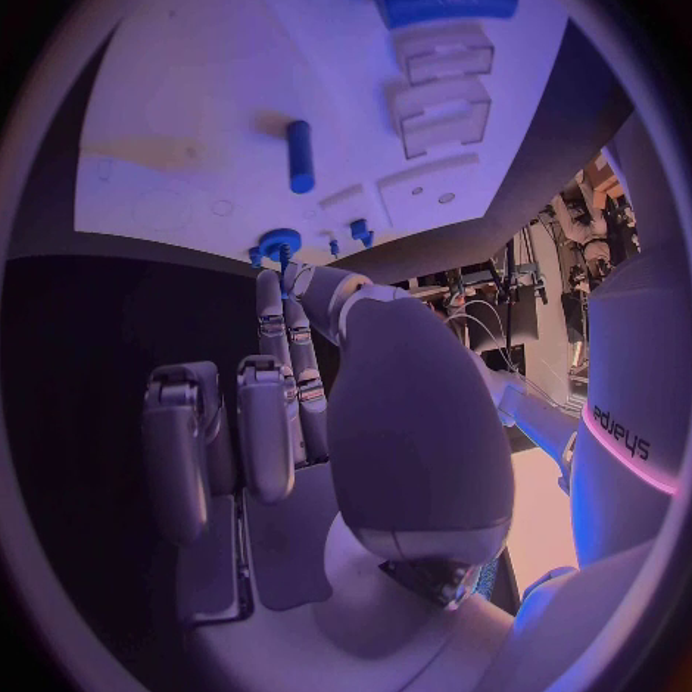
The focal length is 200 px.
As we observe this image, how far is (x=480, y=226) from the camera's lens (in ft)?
1.035

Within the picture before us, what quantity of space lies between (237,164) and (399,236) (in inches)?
10.69

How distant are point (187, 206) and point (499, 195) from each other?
0.397m

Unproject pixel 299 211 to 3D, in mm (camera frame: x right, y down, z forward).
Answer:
(-52, -122, 202)

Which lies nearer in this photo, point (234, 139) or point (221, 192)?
point (234, 139)

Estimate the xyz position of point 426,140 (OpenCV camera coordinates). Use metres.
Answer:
(0.060, -0.123, 0.111)

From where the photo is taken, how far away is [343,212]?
0.721ft

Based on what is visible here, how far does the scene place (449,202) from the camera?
0.216 meters

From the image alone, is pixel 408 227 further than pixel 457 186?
Yes

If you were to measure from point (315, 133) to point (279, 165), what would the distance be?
0.039m

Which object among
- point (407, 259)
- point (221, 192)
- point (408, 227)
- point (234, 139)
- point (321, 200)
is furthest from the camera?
point (407, 259)

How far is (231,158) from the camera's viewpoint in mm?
110

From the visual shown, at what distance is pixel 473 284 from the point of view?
4.085ft

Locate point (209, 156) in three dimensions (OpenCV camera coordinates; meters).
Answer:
(-0.099, -0.111, 0.099)

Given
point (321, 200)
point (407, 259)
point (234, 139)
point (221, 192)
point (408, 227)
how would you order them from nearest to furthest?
point (234, 139)
point (221, 192)
point (321, 200)
point (408, 227)
point (407, 259)

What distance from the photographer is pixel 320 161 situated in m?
0.140

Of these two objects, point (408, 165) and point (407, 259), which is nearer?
point (408, 165)

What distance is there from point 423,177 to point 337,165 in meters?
0.089

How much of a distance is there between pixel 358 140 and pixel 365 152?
15mm

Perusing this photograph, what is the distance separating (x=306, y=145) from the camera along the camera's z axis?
0.097 metres

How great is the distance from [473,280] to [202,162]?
153.0 cm

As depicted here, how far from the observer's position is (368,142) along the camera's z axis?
0.129 meters

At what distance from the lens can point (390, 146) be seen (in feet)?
0.446
